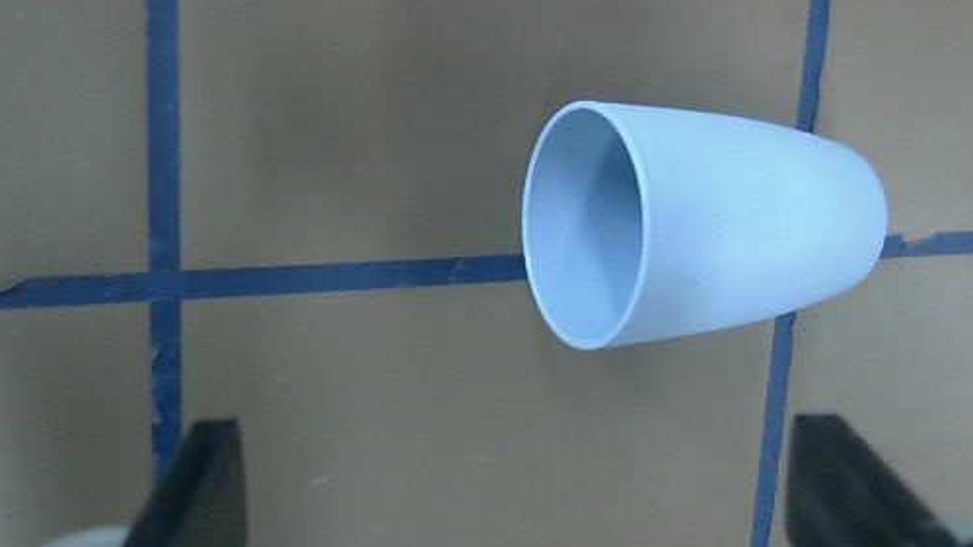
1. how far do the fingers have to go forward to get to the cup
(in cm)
10.4
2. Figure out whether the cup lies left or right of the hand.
right
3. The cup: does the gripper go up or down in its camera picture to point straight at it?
up
